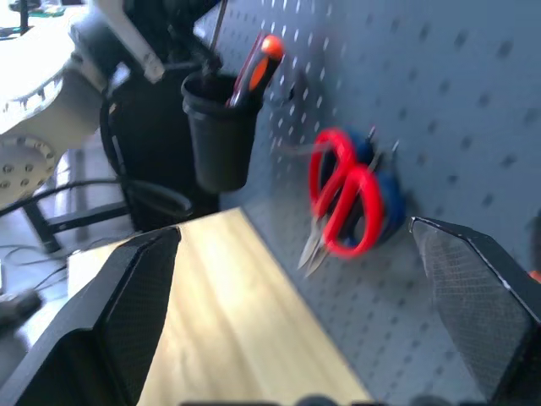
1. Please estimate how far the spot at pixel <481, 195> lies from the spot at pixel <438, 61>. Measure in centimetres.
8.2
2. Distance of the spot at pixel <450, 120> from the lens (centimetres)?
19.4
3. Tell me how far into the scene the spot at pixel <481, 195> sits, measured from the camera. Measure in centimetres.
18.8
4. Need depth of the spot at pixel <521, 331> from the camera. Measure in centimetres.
6.2
